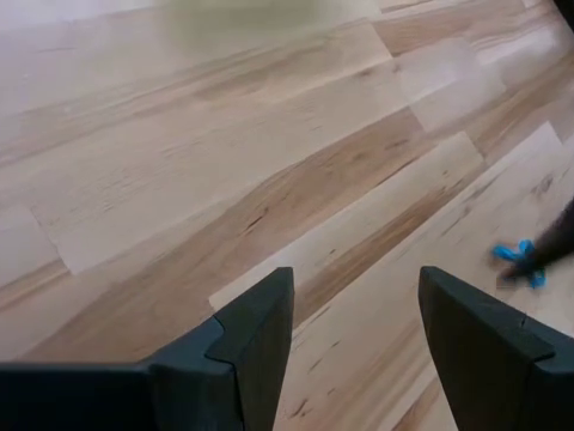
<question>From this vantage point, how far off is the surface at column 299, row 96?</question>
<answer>Approximately 28.8 centimetres.</answer>
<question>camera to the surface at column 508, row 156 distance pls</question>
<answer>That's 36.8 centimetres.</answer>
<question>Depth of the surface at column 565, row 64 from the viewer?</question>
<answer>Looks like 48.0 centimetres.</answer>
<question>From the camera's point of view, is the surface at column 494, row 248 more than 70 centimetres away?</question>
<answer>No</answer>
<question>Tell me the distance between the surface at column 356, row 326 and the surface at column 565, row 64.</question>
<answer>About 48.5 centimetres apart.</answer>
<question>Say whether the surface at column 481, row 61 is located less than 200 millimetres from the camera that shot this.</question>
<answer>No</answer>
